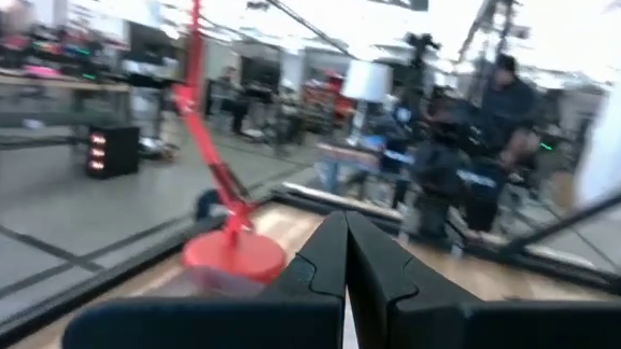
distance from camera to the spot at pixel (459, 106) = 24.3 in.
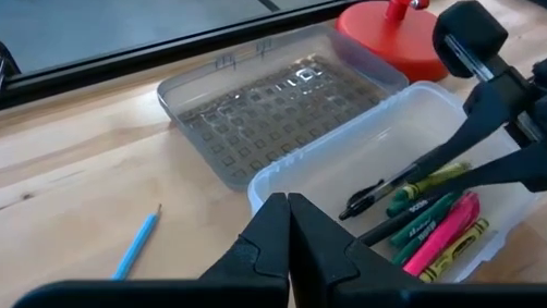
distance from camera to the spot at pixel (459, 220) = 10.6 in.
